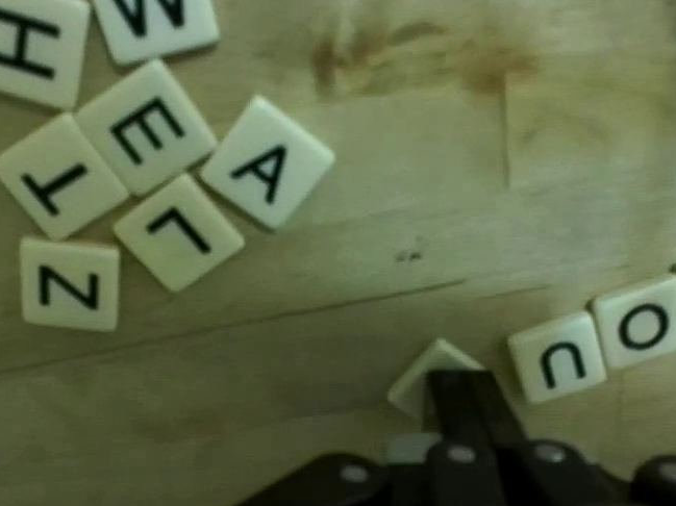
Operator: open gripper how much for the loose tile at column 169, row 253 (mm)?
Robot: 19 mm
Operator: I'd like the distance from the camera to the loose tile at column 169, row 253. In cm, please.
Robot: 15.0 cm
